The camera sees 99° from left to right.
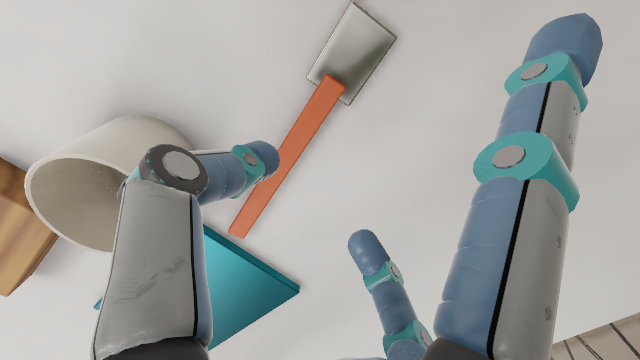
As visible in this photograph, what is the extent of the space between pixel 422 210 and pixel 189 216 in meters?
0.22

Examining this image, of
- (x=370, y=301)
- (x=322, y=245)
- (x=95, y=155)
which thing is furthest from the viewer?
(x=370, y=301)

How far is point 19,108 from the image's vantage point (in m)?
0.19

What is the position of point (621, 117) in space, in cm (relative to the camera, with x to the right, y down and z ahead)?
(21.6, -4.5, 19.7)

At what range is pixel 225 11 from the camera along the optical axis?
0.16 m

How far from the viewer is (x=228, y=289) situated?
28.1 centimetres

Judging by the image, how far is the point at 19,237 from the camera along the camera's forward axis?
21.9cm

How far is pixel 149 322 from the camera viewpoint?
0.04 m

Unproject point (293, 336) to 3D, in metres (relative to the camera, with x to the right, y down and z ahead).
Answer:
(-0.033, 0.197, 0.346)

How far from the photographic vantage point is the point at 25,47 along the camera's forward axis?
0.17 meters

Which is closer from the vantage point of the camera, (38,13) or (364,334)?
(38,13)

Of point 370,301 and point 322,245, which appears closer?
point 322,245

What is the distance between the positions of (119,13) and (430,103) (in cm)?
20.3

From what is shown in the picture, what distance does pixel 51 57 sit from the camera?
0.18m

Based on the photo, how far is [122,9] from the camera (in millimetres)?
162

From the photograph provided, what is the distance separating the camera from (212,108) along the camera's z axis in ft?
0.63

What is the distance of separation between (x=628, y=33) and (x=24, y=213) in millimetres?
429

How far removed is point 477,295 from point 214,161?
6.8 cm

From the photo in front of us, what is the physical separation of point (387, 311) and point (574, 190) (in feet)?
0.27

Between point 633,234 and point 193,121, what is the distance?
0.40m

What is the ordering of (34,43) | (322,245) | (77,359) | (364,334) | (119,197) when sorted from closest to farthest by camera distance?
(119,197) < (34,43) < (322,245) < (364,334) < (77,359)

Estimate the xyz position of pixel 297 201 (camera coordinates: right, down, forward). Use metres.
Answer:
(-0.019, 0.018, 0.236)
